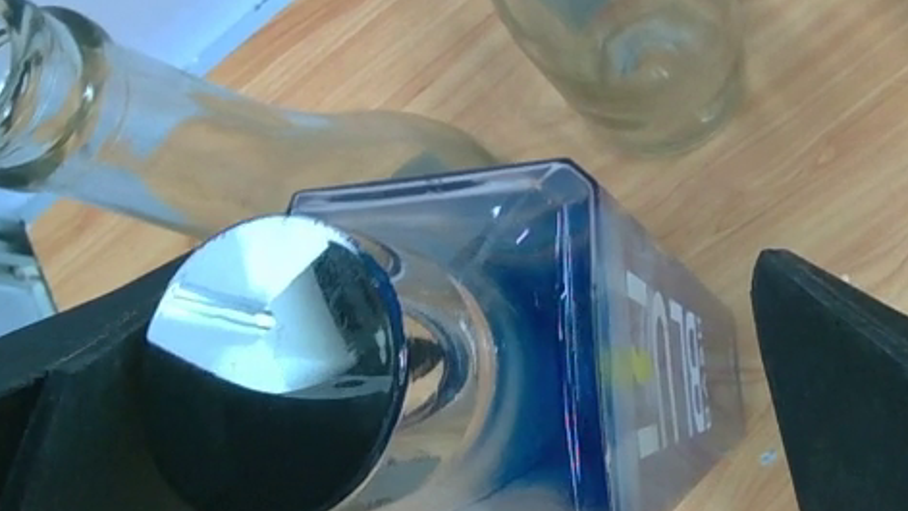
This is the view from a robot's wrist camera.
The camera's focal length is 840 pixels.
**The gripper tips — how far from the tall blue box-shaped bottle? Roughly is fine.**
The distance separating the tall blue box-shaped bottle from the fingertips is 4 cm.

